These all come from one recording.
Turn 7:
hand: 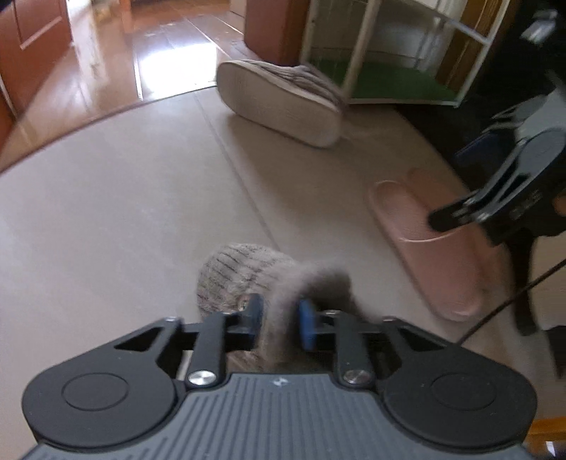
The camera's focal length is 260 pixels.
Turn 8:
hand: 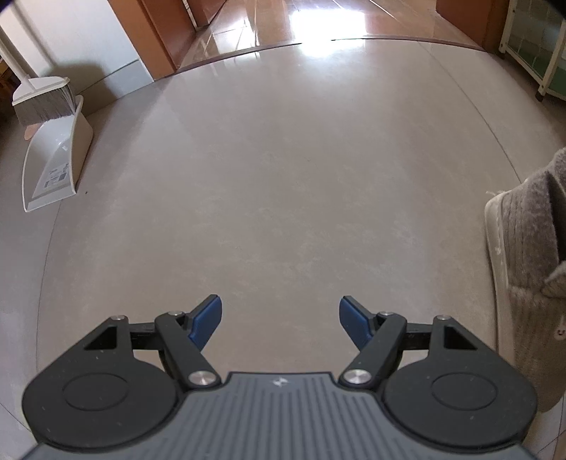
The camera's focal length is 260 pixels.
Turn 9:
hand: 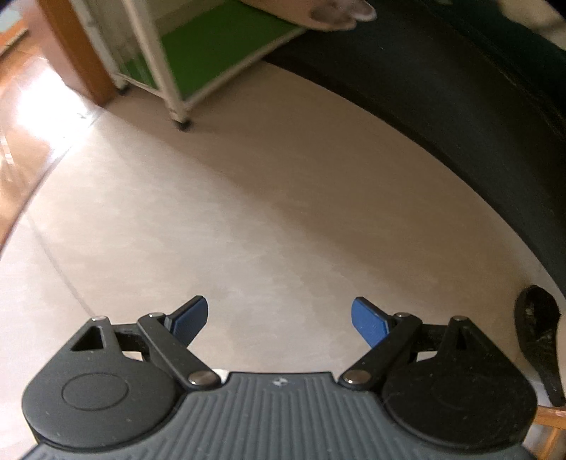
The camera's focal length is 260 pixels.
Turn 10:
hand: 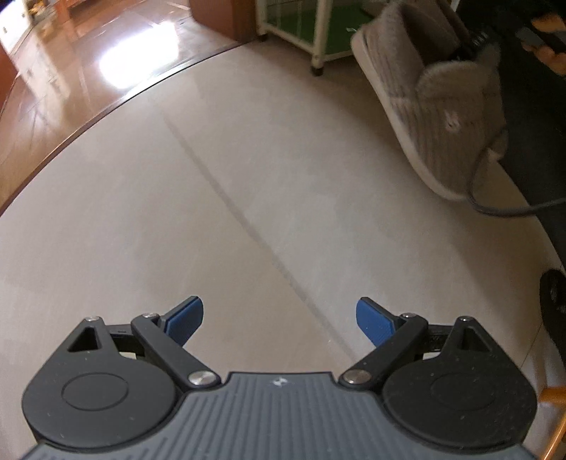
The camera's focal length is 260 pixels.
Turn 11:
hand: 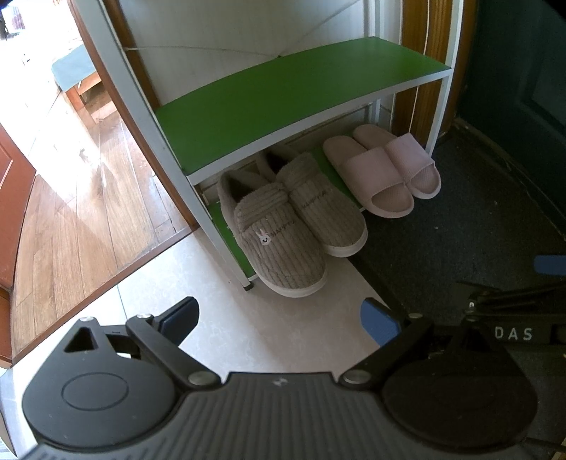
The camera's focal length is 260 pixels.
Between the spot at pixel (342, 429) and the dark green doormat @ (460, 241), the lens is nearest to the spot at pixel (342, 429).
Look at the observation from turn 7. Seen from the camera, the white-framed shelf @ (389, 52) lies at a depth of 24.2 inches.
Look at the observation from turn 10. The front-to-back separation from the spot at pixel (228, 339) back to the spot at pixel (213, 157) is 2.8 inches.
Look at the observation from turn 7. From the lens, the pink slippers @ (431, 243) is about 14.9 inches away.
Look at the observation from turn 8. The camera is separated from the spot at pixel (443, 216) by 9.7 inches.
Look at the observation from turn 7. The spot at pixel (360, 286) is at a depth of 12.9 inches.
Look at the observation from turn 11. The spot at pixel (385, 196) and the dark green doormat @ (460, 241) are 7.5 inches apart.
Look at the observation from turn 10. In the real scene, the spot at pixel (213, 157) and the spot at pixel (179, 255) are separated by 5.3 inches, point to point.
